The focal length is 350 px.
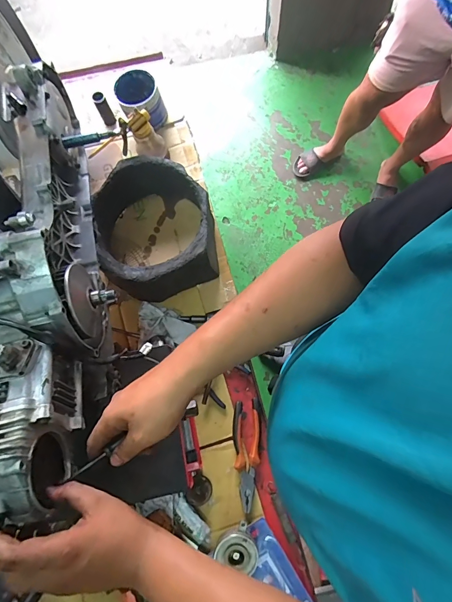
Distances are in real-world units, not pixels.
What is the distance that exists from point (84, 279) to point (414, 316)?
1.432 ft

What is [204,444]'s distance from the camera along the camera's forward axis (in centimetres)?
70.3

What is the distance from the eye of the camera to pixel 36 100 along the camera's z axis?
52.5cm

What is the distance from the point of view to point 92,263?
1.900 feet

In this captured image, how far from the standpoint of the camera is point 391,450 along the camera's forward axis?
8.17 inches

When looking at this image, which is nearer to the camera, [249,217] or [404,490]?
[404,490]

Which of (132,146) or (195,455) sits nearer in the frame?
(195,455)

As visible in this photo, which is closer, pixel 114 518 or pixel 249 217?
pixel 114 518

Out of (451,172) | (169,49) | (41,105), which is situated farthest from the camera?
(169,49)

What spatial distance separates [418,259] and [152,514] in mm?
655

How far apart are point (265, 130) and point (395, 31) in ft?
2.626

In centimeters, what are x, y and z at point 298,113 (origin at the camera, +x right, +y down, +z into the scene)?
(35.6, -91.1, 165.1)

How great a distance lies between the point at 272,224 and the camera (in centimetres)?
153.3

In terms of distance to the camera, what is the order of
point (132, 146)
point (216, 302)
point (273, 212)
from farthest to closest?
point (273, 212) > point (132, 146) > point (216, 302)

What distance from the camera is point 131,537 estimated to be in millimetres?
361

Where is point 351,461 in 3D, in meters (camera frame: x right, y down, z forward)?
(0.090, 0.114, 0.244)

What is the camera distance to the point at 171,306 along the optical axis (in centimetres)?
76.3

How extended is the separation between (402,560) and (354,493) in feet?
0.155

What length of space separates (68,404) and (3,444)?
0.300ft

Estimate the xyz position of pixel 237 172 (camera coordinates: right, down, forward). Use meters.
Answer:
(0.055, -0.596, 1.597)

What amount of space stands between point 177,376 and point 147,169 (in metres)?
0.541

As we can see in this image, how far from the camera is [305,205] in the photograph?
153.9cm

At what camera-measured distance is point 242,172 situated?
159.9 cm
